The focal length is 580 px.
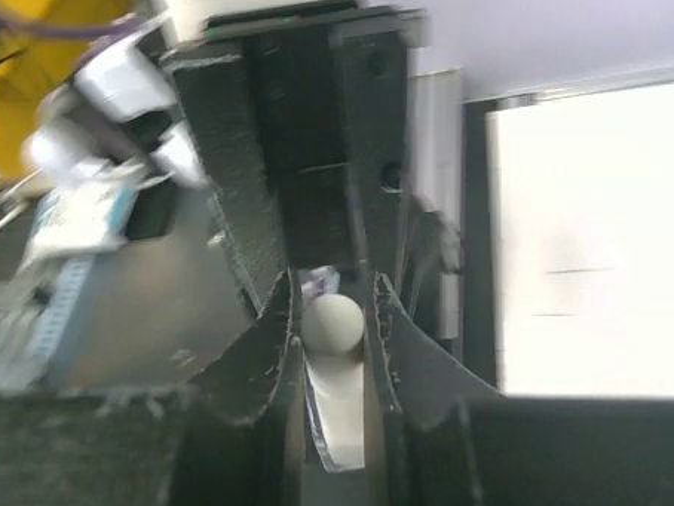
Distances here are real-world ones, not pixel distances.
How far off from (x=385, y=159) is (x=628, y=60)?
569 millimetres

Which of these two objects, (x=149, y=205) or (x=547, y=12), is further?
(x=149, y=205)

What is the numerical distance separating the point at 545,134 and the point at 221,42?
50.4cm

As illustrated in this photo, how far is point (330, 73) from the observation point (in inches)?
6.94

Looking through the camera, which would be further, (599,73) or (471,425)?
(599,73)

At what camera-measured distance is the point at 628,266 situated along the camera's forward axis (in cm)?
49.0

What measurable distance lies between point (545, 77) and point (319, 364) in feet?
2.024

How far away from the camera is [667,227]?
19.55 inches

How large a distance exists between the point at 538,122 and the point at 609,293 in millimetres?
215

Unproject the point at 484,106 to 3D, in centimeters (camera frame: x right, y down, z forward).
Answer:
(17.1, -17.0, 65.8)

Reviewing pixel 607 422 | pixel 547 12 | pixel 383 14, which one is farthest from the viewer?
pixel 547 12

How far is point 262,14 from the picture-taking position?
17.5 cm

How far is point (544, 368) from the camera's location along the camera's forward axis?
471mm

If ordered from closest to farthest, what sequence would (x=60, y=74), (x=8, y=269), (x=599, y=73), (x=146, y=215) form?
(x=599, y=73) < (x=146, y=215) < (x=8, y=269) < (x=60, y=74)

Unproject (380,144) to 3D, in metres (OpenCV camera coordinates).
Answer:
(0.013, -0.033, 0.172)

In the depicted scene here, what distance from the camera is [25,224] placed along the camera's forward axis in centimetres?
224.2

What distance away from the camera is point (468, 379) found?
84mm

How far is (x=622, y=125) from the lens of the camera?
0.570 m

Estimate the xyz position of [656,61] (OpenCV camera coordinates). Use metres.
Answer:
(0.347, -0.207, 0.609)

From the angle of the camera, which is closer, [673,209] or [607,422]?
[607,422]

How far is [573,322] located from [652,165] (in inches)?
7.04

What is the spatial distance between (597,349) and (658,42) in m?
0.351

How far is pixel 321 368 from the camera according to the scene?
0.488 ft
